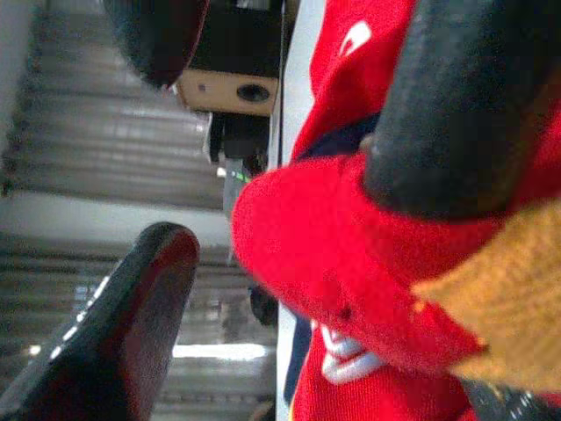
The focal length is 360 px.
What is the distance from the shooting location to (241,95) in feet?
3.80

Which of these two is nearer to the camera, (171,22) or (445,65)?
(445,65)

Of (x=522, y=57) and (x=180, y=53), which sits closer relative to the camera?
(x=522, y=57)

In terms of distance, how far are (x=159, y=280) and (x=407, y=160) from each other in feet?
0.18

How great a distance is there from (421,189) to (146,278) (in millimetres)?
55

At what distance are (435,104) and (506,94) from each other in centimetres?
1.1

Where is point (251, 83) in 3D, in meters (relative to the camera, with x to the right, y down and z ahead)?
(-0.089, -0.391, 1.086)

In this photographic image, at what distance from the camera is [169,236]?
0.283 feet

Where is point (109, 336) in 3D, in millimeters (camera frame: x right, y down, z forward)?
(-30, 22, 62)

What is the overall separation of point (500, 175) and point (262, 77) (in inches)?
42.31

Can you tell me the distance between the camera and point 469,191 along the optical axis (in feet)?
0.18

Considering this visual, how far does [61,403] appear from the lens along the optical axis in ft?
0.20

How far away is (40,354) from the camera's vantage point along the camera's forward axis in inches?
2.51

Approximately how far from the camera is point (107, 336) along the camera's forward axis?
6.2 centimetres

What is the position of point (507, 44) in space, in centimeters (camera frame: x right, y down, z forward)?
(3.3, -2.4, 5.1)

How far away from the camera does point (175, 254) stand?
0.279 feet

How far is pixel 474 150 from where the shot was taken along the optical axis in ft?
0.17

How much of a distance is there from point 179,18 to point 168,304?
0.07 metres

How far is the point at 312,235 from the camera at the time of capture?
0.06 m

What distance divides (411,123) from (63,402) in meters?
0.07

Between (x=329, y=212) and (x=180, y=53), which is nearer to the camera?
(x=329, y=212)
